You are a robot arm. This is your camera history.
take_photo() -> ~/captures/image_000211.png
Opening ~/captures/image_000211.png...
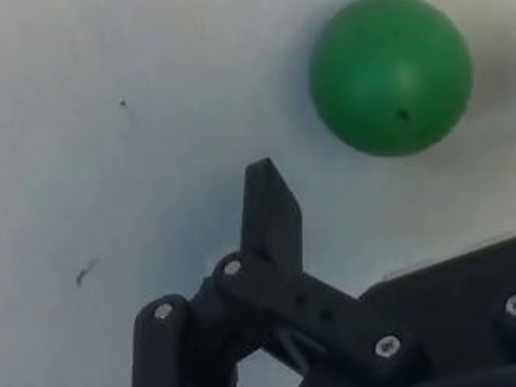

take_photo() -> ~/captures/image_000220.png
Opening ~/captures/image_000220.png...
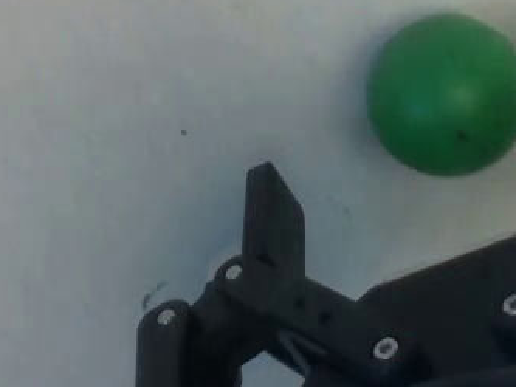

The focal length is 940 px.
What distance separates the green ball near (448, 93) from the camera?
240 mm.
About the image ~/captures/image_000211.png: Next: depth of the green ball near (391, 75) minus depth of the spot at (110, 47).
-39 mm.
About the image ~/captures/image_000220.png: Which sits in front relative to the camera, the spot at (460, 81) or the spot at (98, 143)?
The spot at (460, 81).
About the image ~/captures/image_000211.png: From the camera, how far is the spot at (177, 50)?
280 mm.
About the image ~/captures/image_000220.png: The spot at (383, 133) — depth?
257 mm.
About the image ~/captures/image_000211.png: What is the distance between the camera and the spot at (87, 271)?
335 mm.
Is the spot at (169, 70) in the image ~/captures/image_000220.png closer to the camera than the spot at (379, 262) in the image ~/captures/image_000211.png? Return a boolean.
True
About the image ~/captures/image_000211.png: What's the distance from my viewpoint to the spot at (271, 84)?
286 mm.
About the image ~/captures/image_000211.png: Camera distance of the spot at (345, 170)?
304 mm.
